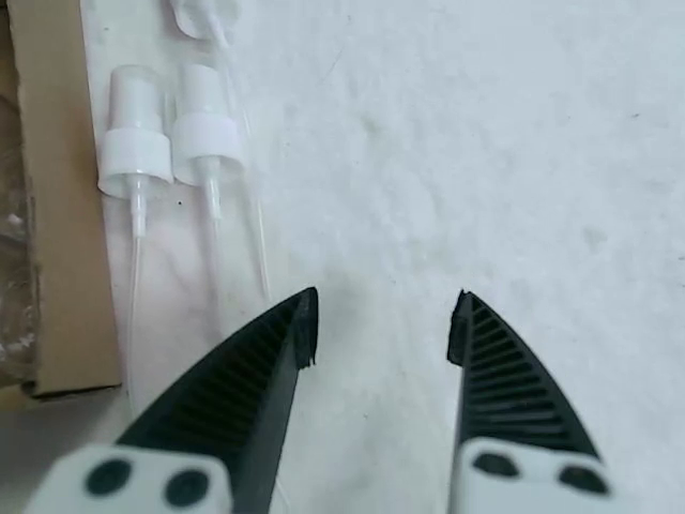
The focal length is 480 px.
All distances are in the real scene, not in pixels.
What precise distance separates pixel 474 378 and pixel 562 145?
4.99 inches

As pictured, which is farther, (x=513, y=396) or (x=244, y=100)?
(x=244, y=100)

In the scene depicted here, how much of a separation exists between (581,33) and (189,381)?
20.6 centimetres

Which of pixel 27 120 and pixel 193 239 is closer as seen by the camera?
pixel 27 120

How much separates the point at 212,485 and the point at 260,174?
13.2 centimetres

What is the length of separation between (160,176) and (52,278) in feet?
0.163

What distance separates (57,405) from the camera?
0.164m

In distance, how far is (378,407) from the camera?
0.167m

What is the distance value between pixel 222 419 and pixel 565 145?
0.545 feet

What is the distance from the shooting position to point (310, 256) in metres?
0.180

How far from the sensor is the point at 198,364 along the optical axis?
103 millimetres

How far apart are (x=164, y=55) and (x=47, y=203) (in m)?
0.088

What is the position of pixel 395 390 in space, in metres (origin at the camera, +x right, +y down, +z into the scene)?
(0.015, 0.047, 0.169)

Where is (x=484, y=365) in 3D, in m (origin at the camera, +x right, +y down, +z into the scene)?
(0.029, 0.024, 0.105)

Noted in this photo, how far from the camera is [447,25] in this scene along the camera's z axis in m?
0.203

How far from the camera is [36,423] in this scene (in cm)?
16.4

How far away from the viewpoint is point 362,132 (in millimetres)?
189

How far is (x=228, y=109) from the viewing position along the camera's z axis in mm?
180

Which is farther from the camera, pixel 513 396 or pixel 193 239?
pixel 193 239

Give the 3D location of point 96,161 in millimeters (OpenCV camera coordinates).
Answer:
(-93, -35, 176)

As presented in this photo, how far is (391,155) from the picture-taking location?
0.187 metres
